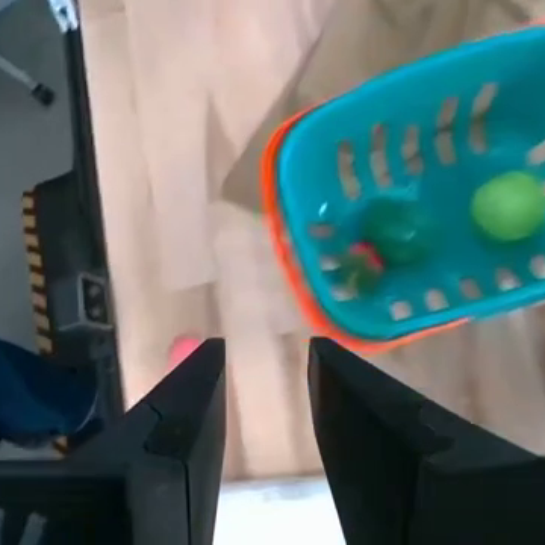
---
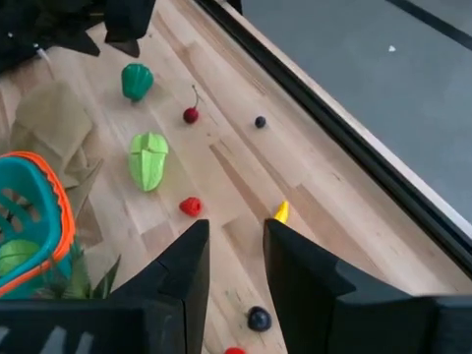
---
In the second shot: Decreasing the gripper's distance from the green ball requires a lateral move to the left.
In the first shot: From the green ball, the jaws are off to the left as seen in the photo.
